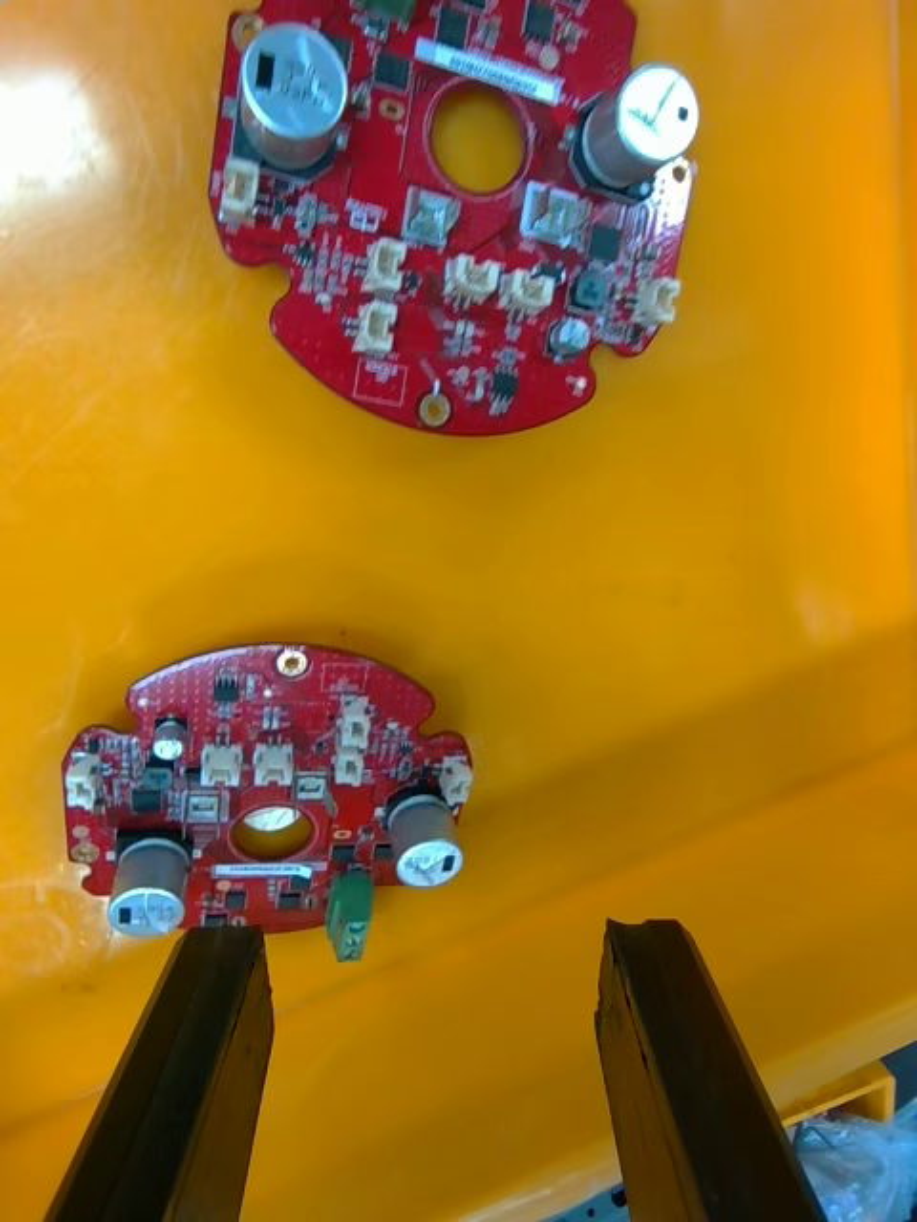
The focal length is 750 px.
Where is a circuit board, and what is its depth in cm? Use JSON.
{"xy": [396, 287], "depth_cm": 13.2}
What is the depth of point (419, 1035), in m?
0.20
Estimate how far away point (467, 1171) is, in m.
0.17
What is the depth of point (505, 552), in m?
0.18
